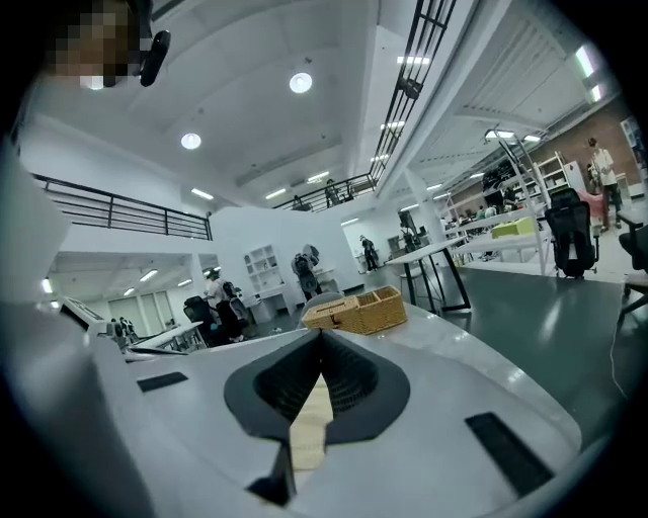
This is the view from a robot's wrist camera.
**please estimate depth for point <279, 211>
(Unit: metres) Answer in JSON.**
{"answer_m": 4.14}

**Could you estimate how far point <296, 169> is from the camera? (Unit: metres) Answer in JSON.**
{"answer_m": 7.05}

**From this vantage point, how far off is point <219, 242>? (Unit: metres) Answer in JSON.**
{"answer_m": 4.28}

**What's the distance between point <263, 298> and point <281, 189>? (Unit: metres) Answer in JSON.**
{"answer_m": 6.67}

